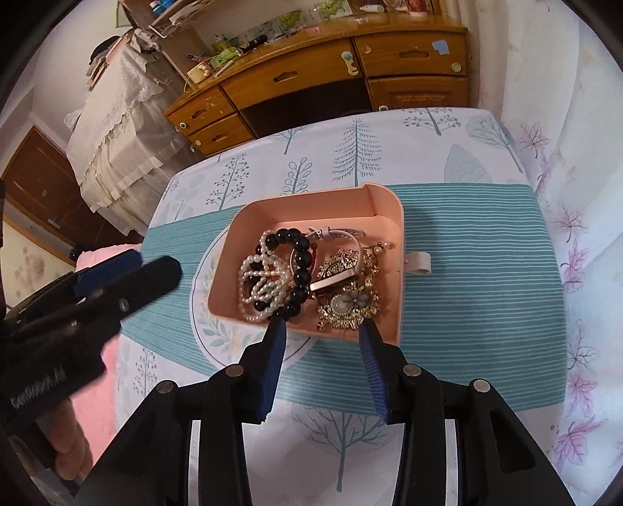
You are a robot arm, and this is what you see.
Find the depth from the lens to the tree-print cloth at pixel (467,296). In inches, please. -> 7.0
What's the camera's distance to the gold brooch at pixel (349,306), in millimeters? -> 203
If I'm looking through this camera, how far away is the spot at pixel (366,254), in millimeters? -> 223
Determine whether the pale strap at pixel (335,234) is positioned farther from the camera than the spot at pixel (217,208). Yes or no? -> no
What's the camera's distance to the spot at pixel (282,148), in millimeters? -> 344
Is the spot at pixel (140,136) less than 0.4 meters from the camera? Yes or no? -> no
